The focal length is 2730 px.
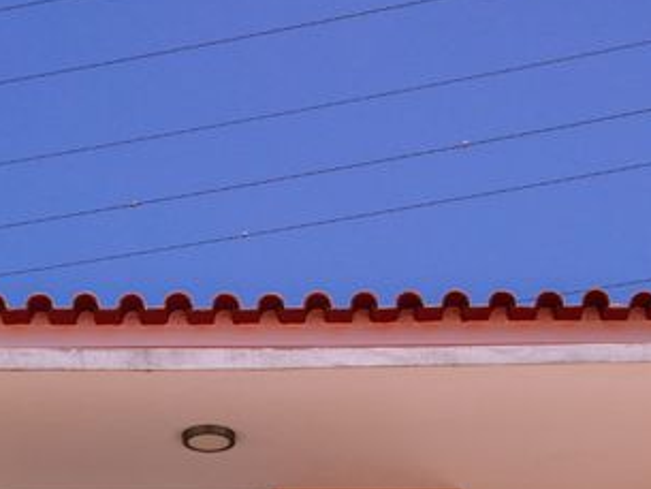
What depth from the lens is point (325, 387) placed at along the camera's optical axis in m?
12.5

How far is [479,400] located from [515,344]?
34 centimetres

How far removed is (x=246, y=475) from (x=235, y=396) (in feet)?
4.07

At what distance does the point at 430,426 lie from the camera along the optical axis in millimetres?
13046

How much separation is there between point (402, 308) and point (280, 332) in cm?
59

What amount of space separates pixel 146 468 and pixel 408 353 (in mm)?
1983

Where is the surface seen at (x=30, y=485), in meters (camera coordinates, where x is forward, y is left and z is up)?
(13.92, 1.51, -1.24)

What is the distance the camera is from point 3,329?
42.2 ft

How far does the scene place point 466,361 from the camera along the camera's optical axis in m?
12.3

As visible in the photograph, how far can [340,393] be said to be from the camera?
12.6 m

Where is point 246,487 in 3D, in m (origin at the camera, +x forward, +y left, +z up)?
(13.97, 0.40, -1.25)

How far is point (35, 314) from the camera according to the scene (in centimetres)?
1285

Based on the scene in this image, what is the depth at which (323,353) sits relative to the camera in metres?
12.3

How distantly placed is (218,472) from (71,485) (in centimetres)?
78

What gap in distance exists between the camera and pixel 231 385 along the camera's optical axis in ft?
41.0

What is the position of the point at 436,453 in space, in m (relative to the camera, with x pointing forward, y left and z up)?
(13.44, -0.55, -1.03)

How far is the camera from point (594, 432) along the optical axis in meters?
13.2

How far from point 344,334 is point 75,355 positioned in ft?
4.38
